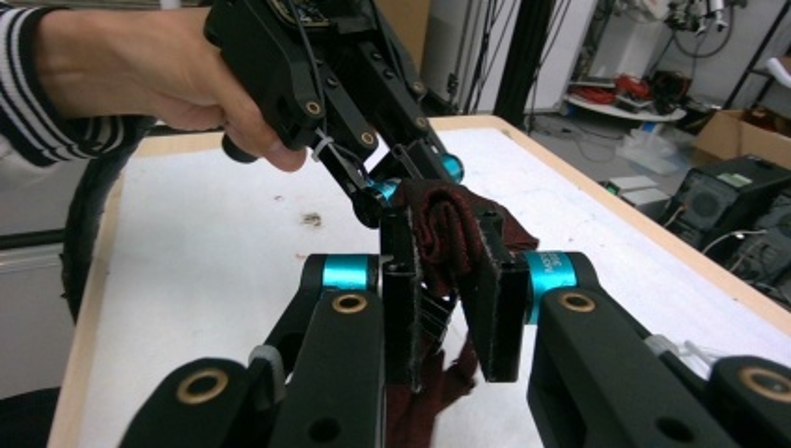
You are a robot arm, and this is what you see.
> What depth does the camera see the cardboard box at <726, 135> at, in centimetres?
219.1 cm.
